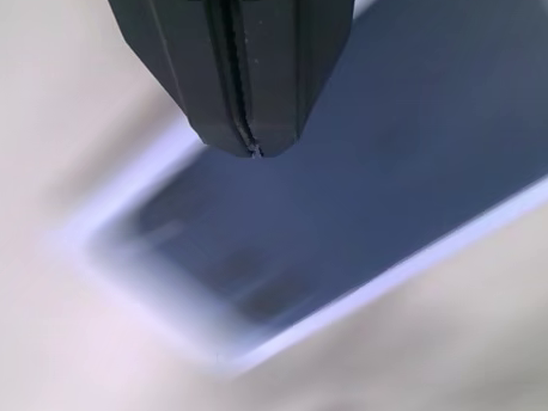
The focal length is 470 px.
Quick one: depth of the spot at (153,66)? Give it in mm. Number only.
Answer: 69
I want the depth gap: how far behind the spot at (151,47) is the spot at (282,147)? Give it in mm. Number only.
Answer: 21
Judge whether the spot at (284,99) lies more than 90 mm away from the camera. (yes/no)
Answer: No.
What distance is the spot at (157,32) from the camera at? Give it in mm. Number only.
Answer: 63
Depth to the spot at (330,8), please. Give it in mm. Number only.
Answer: 61
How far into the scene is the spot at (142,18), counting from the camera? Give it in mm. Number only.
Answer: 62
